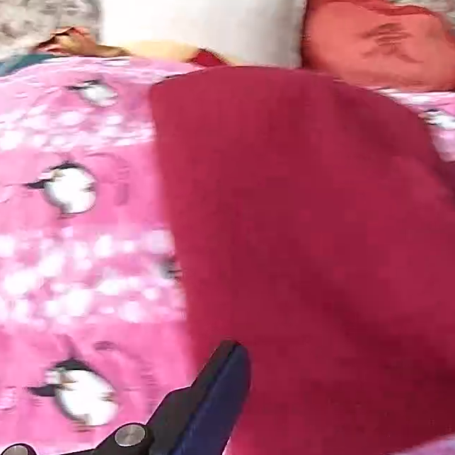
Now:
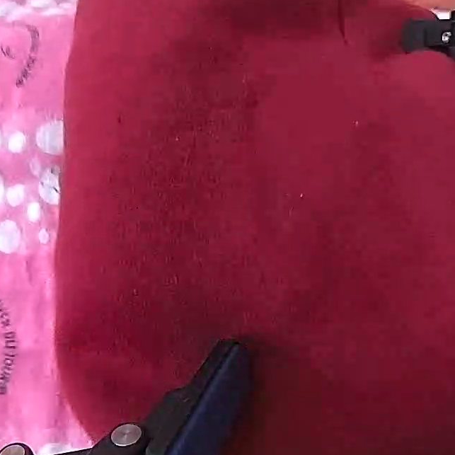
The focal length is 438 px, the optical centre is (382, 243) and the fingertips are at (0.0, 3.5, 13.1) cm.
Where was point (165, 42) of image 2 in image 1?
[233, 169]
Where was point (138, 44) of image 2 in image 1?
[214, 173]
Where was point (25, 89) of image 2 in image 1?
[126, 207]
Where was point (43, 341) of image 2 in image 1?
[178, 378]
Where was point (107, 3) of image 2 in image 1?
[182, 144]
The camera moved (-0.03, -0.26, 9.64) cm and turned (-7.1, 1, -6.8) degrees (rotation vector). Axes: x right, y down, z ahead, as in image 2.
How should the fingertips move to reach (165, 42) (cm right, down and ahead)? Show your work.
Same point in image 1: (233, 169)
Lens distortion: too large to triangulate
Depth ≈ 12.5 cm
Right of the camera ≈ -7.5 cm
Down from the camera ≈ -6.9 cm
Offset = (right, down, depth) - fingertips = (-7.5, -6.9, 12.5) - (0.0, 3.5, 13.1) = (-7.5, -10.4, -0.6) cm
Would the fingertips close on that exact spot? no
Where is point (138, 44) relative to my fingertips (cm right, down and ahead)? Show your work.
Same point in image 1: (214, 173)
Lens distortion: too large to triangulate
Depth ≈ 12.2 cm
Right of the camera ≈ -8.4 cm
Down from the camera ≈ -6.8 cm
Offset = (right, down, depth) - fingertips = (-8.4, -6.8, 12.2) - (0.0, 3.5, 13.1) = (-8.4, -10.3, -0.9) cm
Would the fingertips close on that exact spot? no
